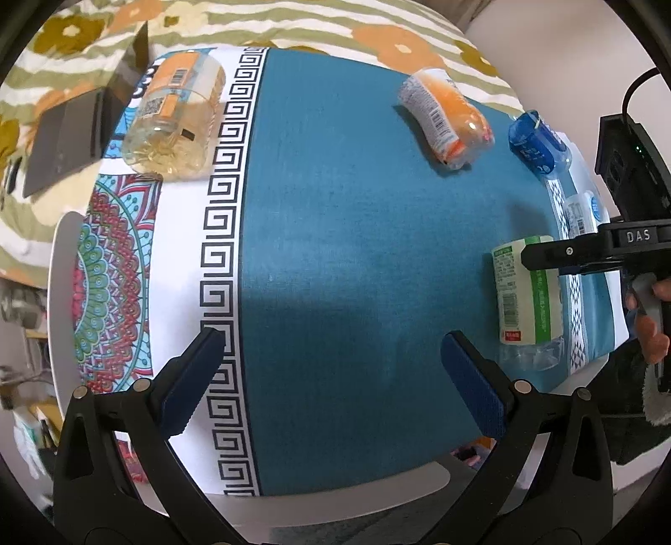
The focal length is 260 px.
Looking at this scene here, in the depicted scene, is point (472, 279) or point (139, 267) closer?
point (139, 267)

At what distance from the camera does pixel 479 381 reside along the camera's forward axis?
72mm

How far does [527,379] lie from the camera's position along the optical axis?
19.7 cm

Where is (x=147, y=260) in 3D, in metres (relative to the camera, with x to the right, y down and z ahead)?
(-0.123, 0.002, 0.140)

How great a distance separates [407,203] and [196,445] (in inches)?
9.37

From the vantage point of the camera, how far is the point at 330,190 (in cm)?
18.3

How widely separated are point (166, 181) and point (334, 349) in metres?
0.166

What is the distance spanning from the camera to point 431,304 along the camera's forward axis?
0.604 ft

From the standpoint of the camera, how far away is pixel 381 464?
146mm

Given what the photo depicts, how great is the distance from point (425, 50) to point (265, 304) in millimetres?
835

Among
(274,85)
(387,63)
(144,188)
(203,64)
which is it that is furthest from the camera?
(387,63)

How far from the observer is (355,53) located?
0.485m

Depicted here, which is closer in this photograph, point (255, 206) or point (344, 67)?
point (255, 206)

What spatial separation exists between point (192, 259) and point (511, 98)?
95.4cm

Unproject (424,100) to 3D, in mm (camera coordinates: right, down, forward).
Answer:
(78, -134, 183)

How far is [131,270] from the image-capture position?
135 millimetres

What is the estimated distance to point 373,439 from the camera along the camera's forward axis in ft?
0.492
